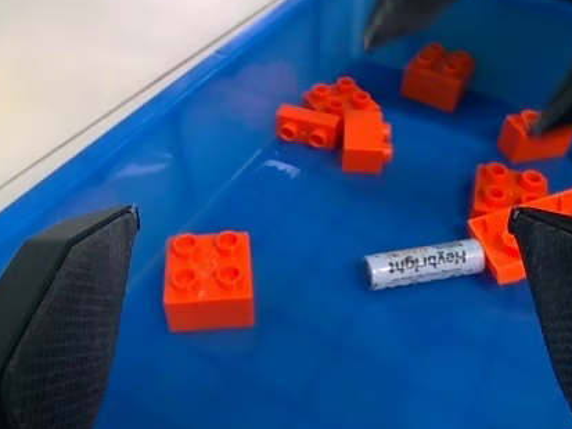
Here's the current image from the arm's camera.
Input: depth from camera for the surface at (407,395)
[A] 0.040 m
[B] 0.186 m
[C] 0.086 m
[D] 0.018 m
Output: B
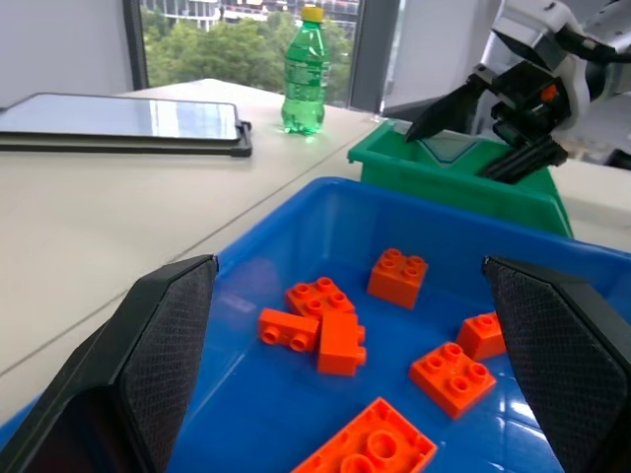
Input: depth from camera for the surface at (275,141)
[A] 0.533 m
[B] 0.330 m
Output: A
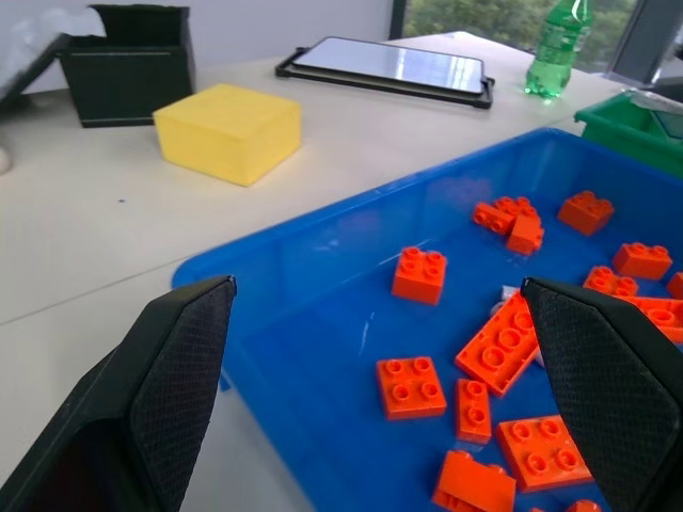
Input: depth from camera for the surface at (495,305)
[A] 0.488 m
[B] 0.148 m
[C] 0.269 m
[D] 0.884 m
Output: C
